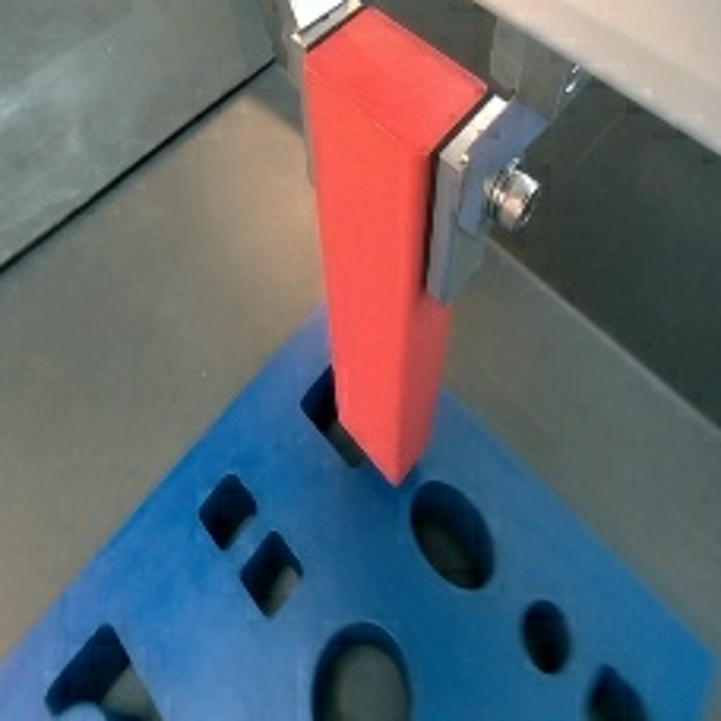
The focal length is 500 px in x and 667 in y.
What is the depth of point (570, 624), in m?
0.214
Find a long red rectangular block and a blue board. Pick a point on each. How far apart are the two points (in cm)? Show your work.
Long red rectangular block: at (381, 102), depth ≈ 11.0 cm
Blue board: at (267, 554), depth ≈ 24.1 cm
Offset in the image plane ≈ 13.4 cm
Depth offset = 24.1 - 11.0 = 13.1 cm
Total distance = √(offset in the image plane² + depth offset²) = √(13.4² + 13.1²) = 18.7 cm
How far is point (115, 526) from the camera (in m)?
0.285
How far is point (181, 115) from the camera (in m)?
0.434
